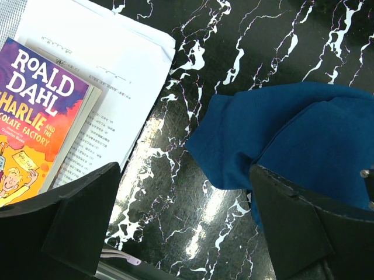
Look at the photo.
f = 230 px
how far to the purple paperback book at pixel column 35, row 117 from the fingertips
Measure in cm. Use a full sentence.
Measured at the fingertips, my distance to the purple paperback book at pixel column 35, row 117 is 23.4 centimetres.
